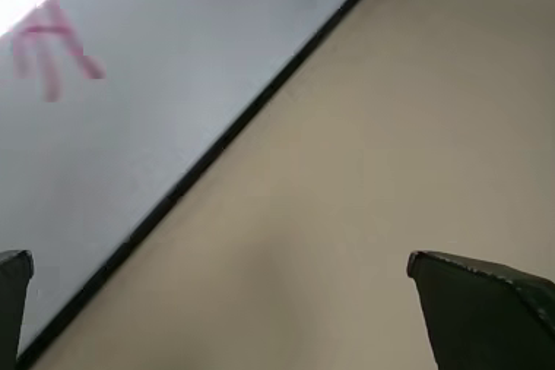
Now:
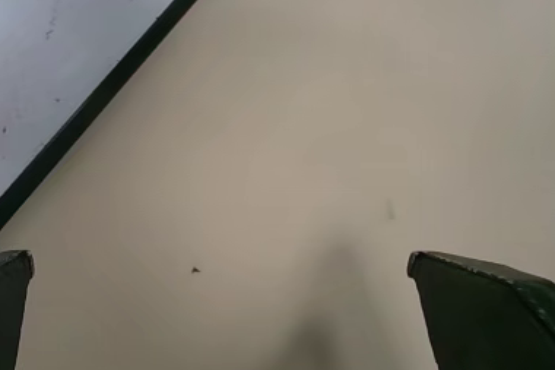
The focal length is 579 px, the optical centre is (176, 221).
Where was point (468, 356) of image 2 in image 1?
on the gripper
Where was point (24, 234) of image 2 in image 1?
out of view
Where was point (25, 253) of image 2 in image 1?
on the gripper
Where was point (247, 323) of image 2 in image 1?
out of view
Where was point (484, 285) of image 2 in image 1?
on the gripper
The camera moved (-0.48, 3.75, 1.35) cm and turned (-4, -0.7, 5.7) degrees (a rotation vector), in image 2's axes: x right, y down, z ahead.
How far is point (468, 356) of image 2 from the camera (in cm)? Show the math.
Match in image 1: it moves with the camera, so can't triangulate
Depth ≈ 8.6 cm
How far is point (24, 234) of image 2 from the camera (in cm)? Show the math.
Match in image 1: out of view, so can't triangulate
Depth ≈ 12.4 cm
